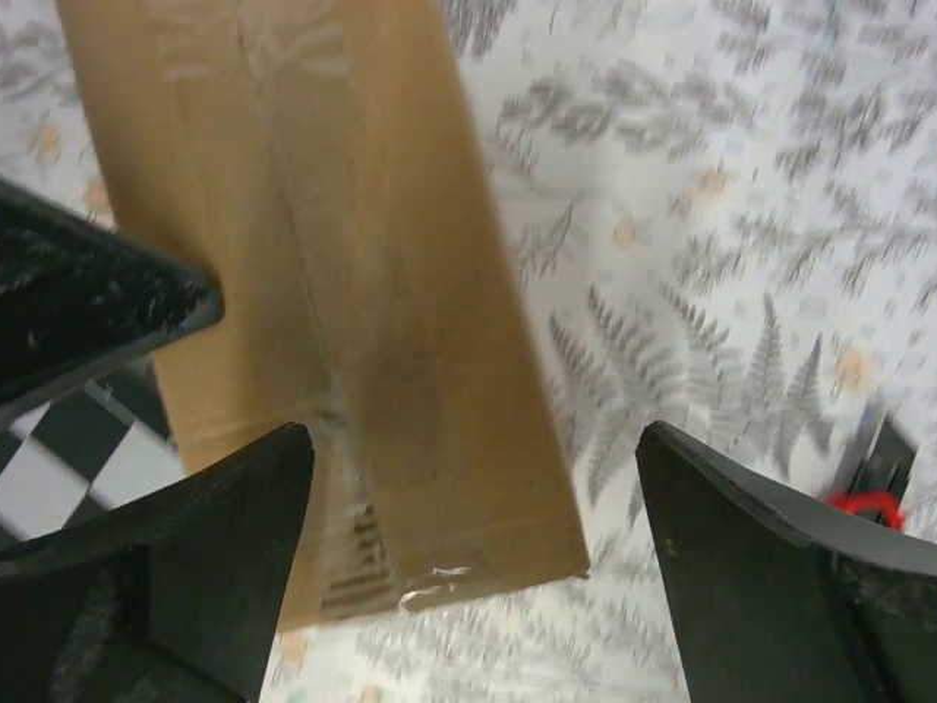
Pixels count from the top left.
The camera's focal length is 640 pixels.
### Side of the box at pixel x=283, y=138 with respect to the end effector: left or right? Reply in plain English.
Measured against the claw, the box at pixel x=283, y=138 lies left.

### Along the viewing direction, how far away is the box at pixel x=283, y=138? Reply in plain English.
The range from the camera to the box at pixel x=283, y=138 is 15.4 centimeters.

